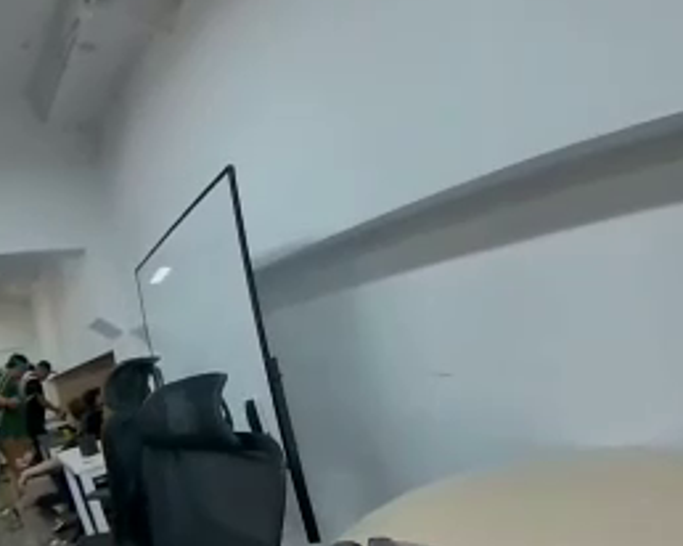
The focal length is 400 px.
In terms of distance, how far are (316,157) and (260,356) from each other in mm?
721

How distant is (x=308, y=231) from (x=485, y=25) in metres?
0.869

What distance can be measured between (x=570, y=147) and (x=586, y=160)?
0.133 metres

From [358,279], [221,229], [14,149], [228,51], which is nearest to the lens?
[221,229]

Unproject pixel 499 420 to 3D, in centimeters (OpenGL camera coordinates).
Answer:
(49.1, -44.8, -112.9)

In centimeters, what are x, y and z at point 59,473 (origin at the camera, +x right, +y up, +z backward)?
(-232.0, -153.1, -261.8)

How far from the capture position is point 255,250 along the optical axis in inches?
66.56

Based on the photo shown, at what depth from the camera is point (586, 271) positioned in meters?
0.967

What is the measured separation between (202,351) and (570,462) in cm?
135.2

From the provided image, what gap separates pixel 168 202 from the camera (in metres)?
2.261

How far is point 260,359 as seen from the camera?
117.9 cm

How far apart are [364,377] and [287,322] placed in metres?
0.479

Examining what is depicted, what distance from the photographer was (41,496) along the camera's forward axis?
2533mm

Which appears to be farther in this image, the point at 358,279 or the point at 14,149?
the point at 14,149

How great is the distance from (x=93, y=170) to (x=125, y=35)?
1213 mm

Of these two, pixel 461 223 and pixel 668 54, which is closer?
pixel 668 54

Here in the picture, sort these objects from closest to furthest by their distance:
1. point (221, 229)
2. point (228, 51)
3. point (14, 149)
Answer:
point (221, 229)
point (228, 51)
point (14, 149)

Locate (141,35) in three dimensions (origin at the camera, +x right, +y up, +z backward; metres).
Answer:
(-1.317, 1.604, -2.401)

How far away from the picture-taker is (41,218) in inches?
106.48

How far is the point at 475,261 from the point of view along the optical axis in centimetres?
118.7

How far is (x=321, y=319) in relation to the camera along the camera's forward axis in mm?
1638

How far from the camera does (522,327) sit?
3.564 feet

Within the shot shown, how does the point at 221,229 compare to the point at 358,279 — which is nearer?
the point at 221,229
